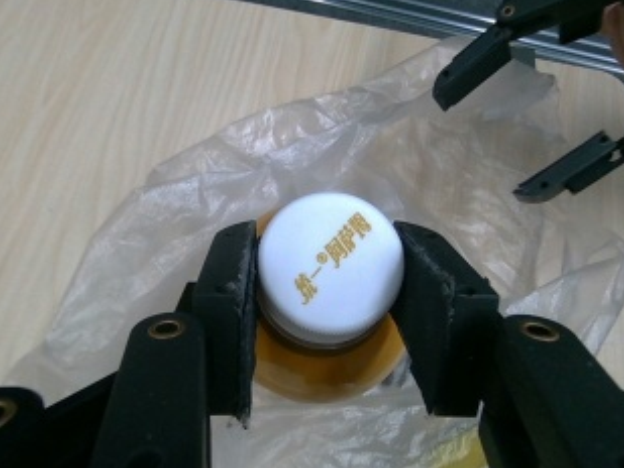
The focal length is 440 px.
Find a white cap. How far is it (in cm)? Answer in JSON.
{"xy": [330, 265], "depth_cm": 9.2}
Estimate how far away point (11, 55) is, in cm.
33.9
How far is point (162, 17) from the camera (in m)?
0.352
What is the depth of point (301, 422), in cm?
18.4
